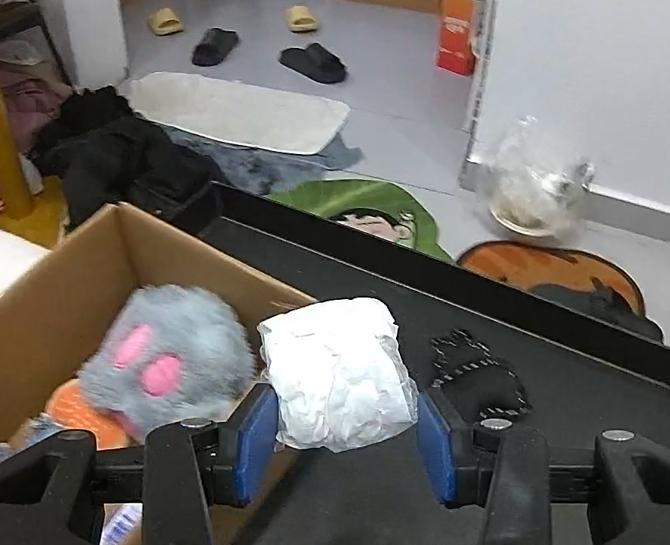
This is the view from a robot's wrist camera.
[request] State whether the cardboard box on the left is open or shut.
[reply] Open
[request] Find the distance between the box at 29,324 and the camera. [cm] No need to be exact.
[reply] About 29 cm.
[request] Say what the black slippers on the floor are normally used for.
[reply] Wearing on the feet
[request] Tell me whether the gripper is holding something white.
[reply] Yes, a crumpled white item is held between its jaws.
